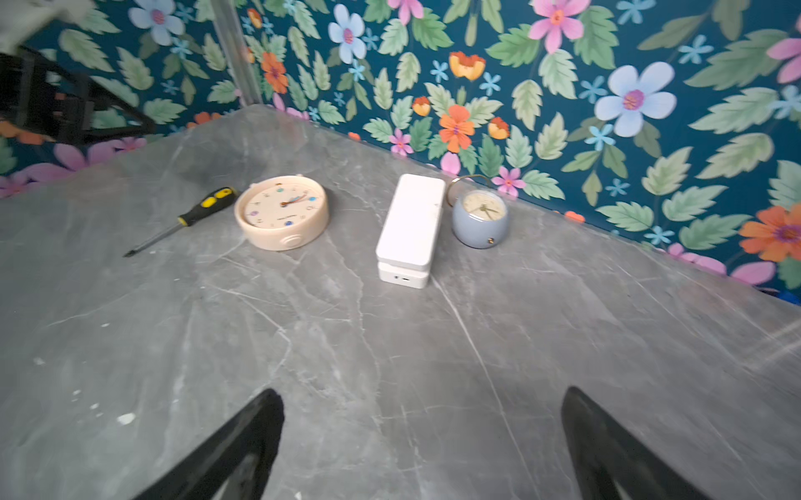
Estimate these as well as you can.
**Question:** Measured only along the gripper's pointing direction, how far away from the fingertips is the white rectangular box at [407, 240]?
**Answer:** Still 9.9 inches.

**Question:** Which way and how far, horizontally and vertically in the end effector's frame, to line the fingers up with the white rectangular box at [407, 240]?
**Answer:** The alignment correction needed for the white rectangular box at [407, 240] in the gripper's frame is 0.4 inches to the left and 2.7 inches down.

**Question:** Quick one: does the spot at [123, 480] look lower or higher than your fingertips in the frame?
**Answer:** The spot at [123, 480] is lower in the frame.

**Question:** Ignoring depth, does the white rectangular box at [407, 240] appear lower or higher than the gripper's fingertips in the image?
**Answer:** In the image, the white rectangular box at [407, 240] appears higher than the gripper's fingertips.

